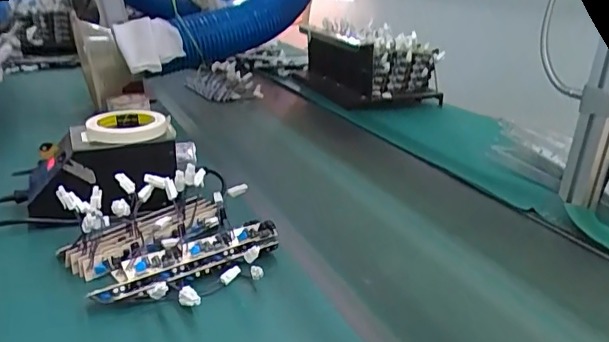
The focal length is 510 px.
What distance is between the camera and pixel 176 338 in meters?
0.53

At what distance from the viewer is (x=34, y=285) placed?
57.9cm

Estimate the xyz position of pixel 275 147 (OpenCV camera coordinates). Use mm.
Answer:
(-59, -47, 1047)

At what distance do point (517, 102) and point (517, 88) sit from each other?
0.04 metres

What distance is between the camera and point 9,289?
60.0cm

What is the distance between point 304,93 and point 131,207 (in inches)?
35.81

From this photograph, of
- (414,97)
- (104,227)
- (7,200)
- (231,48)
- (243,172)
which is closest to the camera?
(104,227)

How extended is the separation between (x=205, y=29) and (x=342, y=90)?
1.307ft

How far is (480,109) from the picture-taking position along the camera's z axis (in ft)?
4.46

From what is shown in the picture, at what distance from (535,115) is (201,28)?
0.86 meters

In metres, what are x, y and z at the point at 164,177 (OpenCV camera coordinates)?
(-0.168, 0.008, 0.613)

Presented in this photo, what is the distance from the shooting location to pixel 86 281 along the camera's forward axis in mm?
549

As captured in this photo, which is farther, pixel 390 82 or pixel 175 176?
pixel 390 82

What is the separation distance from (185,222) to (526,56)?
1.04m

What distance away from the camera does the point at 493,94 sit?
134.1 cm

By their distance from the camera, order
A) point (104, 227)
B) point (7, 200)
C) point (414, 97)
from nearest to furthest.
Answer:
point (104, 227), point (7, 200), point (414, 97)

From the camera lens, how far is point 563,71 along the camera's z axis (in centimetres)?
77.0

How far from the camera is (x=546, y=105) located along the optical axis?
129.5 centimetres

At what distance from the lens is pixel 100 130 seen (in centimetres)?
69.9

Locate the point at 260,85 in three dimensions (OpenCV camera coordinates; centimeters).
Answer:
(-12.0, -23.2, 138.2)

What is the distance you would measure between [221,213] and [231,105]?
0.69 m

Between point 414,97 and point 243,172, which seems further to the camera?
point 414,97
